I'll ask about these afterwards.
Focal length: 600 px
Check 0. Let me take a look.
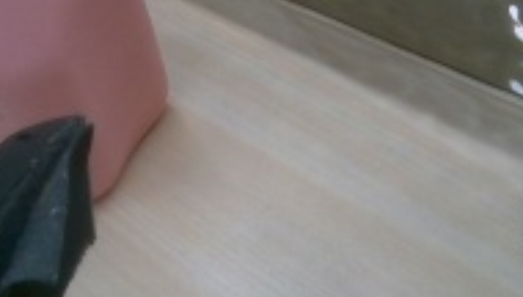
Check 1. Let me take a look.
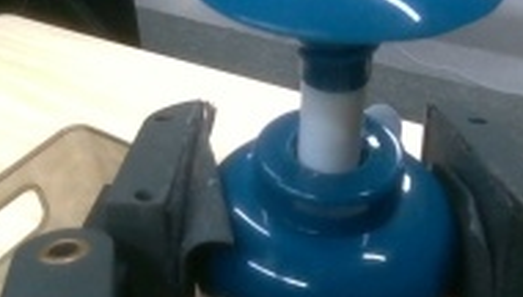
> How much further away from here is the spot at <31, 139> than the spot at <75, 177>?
The spot at <31, 139> sits 114 millimeters further back.
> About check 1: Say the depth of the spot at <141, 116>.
Around 462 millimeters.
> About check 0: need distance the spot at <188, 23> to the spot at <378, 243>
I get 142 millimeters.
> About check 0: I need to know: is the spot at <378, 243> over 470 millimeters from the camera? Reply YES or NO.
NO.
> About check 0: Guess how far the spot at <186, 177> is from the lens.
Roughly 219 millimeters.
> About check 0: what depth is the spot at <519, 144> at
It's about 210 millimeters away.
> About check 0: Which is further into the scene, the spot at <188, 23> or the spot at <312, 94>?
The spot at <188, 23> is more distant.
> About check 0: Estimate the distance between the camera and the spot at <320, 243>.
About 195 millimeters.
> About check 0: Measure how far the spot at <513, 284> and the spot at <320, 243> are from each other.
Straight line: 58 millimeters.
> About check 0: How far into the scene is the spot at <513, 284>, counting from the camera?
It's 178 millimeters away.
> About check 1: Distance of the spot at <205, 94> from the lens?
It's roughly 480 millimeters from the lens.
